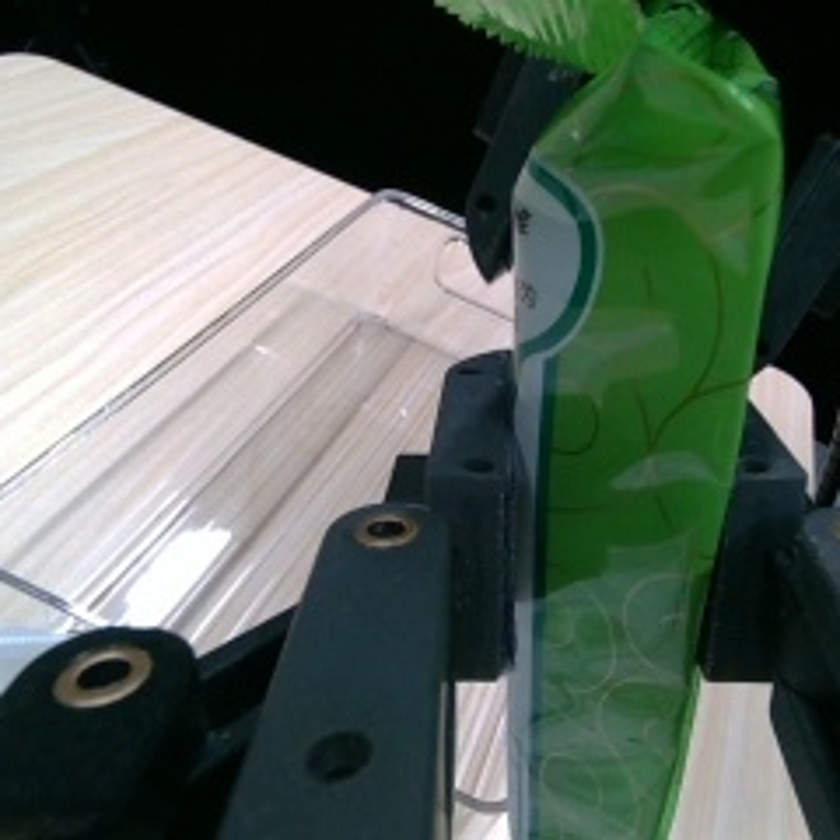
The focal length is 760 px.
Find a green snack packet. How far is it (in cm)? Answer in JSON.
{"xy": [649, 187], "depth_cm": 6.6}
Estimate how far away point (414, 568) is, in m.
0.070
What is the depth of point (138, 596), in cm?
26.7
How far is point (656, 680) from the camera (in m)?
0.089
